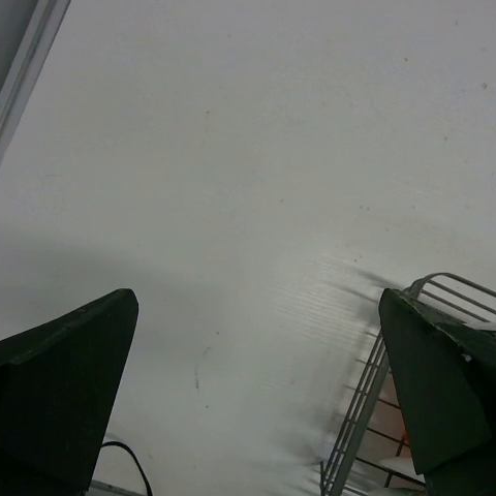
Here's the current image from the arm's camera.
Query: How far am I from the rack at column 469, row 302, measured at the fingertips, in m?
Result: Looks like 0.366 m.
